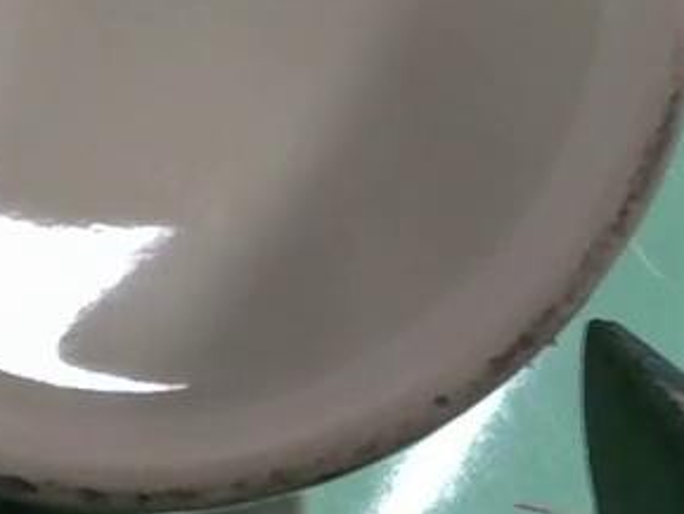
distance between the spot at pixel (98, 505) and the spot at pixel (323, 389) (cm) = 2
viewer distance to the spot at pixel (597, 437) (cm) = 14
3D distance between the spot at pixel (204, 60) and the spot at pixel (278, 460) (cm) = 3
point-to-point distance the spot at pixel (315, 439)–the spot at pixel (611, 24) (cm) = 4
